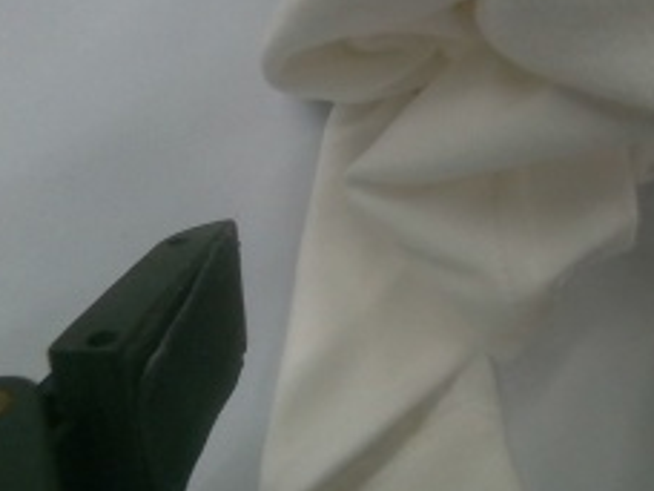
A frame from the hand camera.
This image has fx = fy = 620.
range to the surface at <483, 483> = 5 in
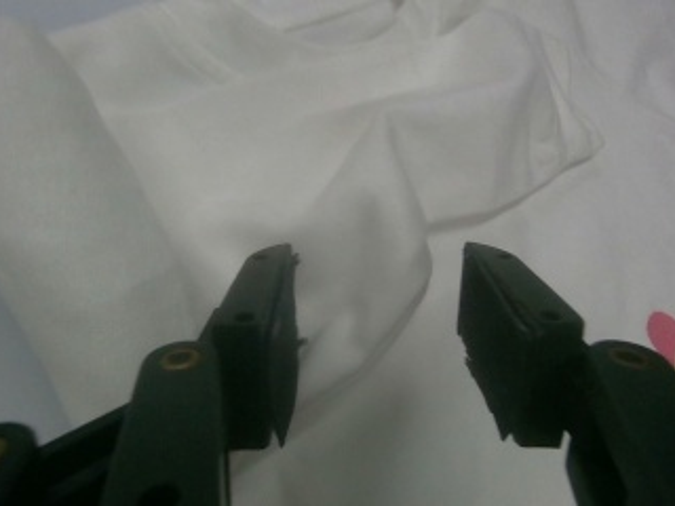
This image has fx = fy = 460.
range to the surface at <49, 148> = 4 in
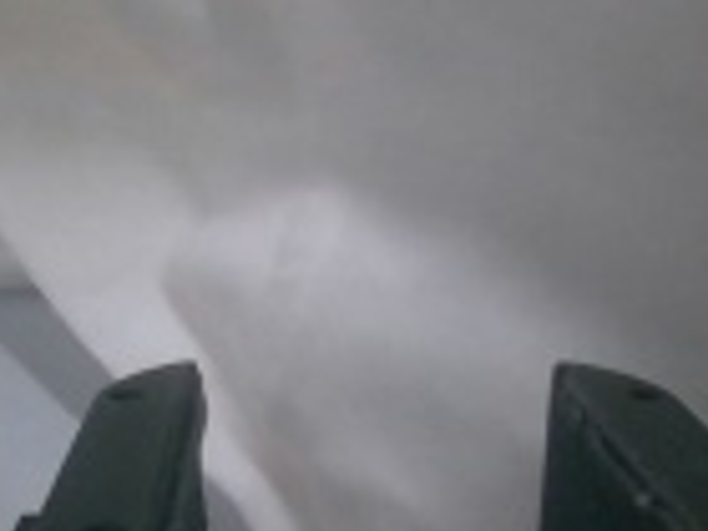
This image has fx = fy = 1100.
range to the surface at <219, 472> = 5 in
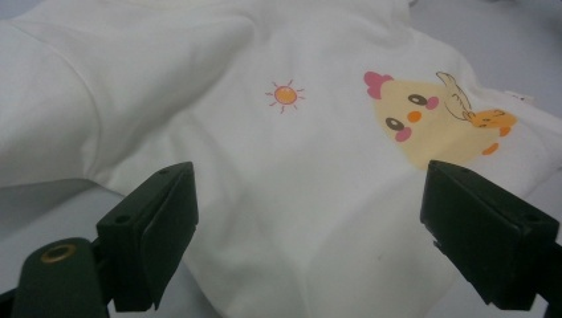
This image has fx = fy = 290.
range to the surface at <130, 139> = 6 in
